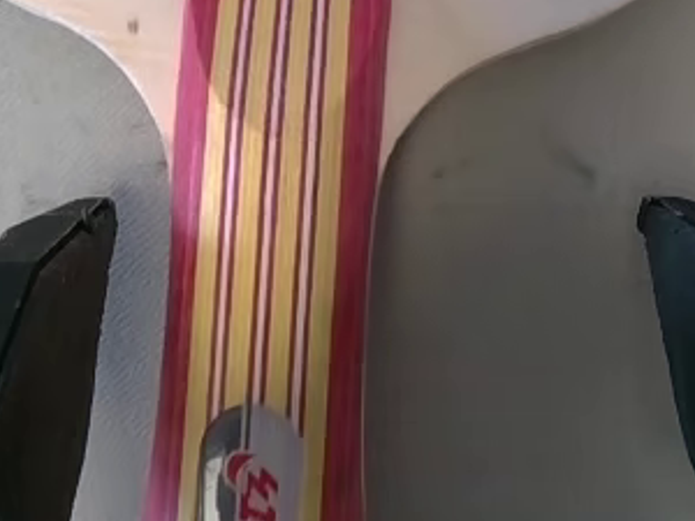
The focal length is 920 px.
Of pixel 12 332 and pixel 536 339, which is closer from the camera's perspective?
pixel 12 332

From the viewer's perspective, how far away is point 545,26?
105mm

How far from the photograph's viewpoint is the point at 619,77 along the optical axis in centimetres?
11.9

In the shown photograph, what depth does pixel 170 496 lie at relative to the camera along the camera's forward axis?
10.5cm

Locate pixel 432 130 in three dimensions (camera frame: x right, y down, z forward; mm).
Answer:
(11, -17, 119)

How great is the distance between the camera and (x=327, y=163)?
104 millimetres

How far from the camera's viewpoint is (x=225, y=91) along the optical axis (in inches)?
4.02

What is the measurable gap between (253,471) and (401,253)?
0.034m

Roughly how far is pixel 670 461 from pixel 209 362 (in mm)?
60

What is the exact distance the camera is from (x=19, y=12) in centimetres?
12.0

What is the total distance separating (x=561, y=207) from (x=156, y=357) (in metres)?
0.056

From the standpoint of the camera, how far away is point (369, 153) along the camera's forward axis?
105 mm

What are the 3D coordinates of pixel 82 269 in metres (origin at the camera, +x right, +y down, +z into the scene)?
(-0.031, 0.001, 0.104)

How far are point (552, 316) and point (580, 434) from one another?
1.5 cm

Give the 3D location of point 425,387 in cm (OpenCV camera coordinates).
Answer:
(1.0, 1.6, 12.0)

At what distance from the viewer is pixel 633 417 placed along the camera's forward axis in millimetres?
120

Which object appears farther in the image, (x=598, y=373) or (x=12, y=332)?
(x=598, y=373)

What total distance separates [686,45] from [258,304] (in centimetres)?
6.5

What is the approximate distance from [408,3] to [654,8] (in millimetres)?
36

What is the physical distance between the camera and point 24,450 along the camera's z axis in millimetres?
85

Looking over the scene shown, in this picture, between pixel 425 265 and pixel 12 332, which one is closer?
pixel 12 332
